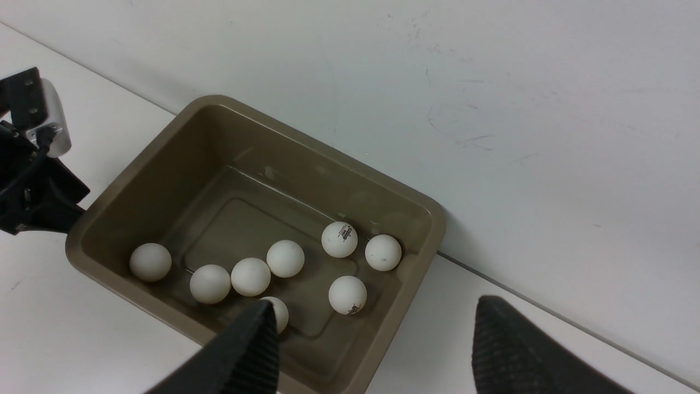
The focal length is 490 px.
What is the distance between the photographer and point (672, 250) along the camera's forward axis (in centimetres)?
38.4

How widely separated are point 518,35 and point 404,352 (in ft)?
1.095

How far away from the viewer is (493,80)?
34.6cm

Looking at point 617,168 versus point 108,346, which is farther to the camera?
point 108,346

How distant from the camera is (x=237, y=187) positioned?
1.957 ft

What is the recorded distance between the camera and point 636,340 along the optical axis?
0.510 meters

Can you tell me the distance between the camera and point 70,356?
0.489 metres

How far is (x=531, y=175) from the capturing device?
0.400 meters

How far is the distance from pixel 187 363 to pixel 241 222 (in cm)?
49.9

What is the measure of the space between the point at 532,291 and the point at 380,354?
0.713 feet

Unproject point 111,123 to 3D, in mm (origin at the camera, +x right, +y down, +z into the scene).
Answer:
(-317, -105, 635)

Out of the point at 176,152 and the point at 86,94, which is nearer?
the point at 176,152

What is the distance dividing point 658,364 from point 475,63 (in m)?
0.400

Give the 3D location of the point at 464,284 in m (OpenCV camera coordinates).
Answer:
(0.116, 0.088, 0.557)

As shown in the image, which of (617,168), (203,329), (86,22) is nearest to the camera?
(617,168)

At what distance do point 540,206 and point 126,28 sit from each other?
1.552 ft

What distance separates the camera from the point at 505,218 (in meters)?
0.462

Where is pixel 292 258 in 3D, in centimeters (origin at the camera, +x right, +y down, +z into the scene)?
(-7.0, 5.4, 51.1)

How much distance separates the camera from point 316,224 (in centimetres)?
57.8

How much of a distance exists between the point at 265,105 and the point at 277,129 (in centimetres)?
3.0

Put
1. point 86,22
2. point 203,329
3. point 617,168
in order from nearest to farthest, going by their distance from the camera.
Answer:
point 617,168 < point 203,329 < point 86,22

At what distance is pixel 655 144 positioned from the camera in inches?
12.58

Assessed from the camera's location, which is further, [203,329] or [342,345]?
[342,345]
